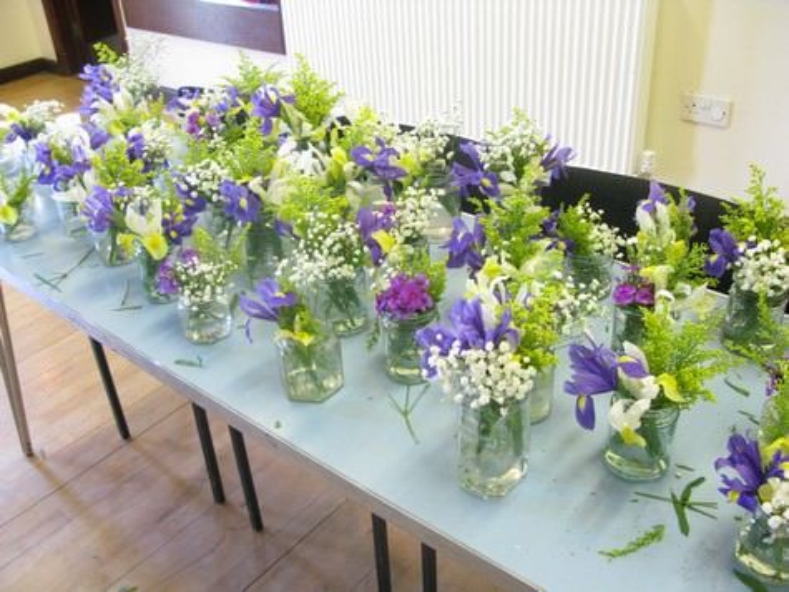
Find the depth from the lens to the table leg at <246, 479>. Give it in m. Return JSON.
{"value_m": 2.06}
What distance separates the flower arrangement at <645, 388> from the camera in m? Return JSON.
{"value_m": 1.28}
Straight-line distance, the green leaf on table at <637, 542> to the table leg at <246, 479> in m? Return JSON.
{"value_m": 0.93}
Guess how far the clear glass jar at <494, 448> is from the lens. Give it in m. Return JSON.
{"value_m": 1.33}
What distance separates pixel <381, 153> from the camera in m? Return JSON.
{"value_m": 1.73}
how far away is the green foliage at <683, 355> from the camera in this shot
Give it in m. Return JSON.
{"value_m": 1.29}
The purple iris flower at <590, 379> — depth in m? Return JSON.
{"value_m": 1.32}
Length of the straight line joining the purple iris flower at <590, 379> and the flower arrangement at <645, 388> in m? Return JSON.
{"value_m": 0.06}
